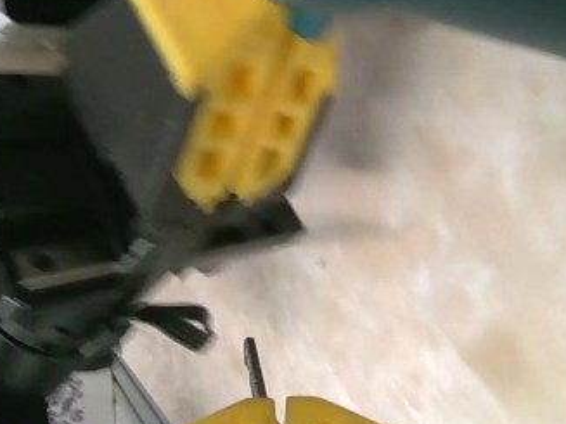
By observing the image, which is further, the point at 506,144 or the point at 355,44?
the point at 355,44

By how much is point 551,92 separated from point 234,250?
0.099 meters

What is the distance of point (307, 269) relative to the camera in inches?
12.06

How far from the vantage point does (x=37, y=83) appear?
192mm

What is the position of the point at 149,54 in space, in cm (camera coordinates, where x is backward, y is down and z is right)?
(-15.8, -3.7, -3.1)

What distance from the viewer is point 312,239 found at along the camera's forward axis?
30.0 centimetres

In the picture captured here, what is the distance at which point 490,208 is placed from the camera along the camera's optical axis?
19.7cm

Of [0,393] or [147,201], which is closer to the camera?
[147,201]

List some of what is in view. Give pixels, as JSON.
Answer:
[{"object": "key", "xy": [251, 362]}]

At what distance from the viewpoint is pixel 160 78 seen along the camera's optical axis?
15.7 cm

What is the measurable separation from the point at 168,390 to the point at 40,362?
0.325 m

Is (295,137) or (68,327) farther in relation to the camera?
(68,327)

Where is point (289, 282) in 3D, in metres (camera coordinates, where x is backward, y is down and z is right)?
(-0.325, 0.033, 0.003)

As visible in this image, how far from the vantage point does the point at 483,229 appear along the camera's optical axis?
20.1 cm

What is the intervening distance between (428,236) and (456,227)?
15mm

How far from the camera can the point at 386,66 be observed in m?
0.237

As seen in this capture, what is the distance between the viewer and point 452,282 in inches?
8.52

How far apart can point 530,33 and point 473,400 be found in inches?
5.12
